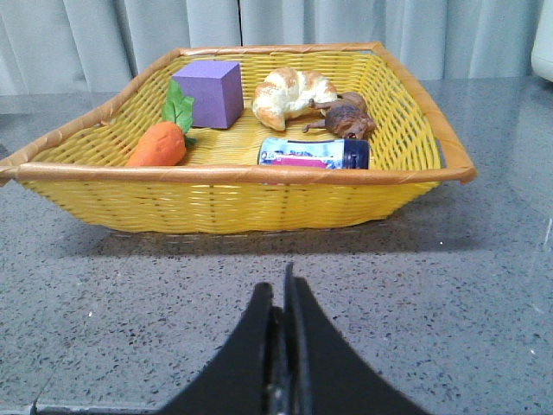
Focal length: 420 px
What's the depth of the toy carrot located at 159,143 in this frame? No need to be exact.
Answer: about 38 centimetres
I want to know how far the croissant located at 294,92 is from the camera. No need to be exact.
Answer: about 48 centimetres
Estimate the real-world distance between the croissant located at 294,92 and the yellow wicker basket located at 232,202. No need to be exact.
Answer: about 25 centimetres
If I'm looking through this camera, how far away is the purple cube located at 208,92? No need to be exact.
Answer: about 47 centimetres
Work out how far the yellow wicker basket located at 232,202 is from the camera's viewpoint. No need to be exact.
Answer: about 26 centimetres
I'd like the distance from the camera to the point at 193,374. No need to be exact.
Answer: about 20 centimetres
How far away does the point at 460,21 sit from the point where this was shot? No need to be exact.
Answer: about 69 centimetres
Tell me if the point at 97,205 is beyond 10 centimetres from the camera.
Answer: yes
